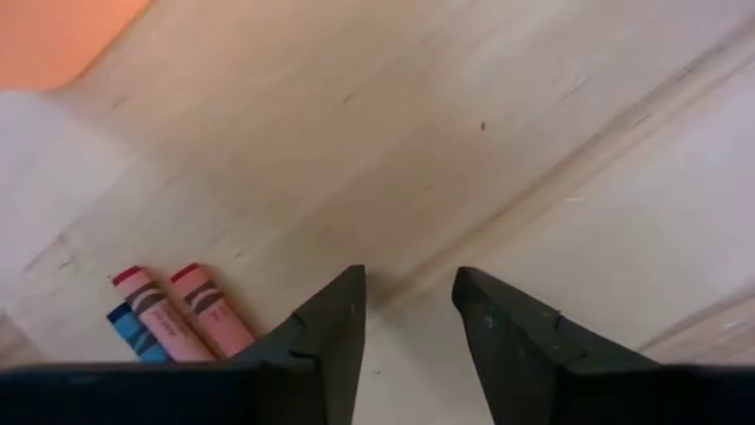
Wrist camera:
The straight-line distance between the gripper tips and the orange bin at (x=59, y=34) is 12.2 centimetres.
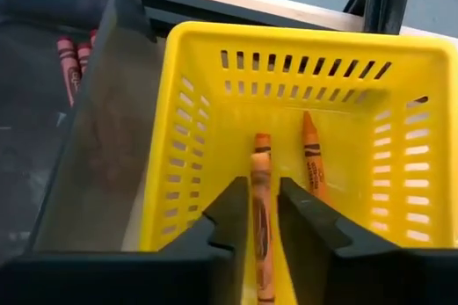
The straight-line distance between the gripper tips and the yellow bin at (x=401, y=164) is 6.8 centimetres.
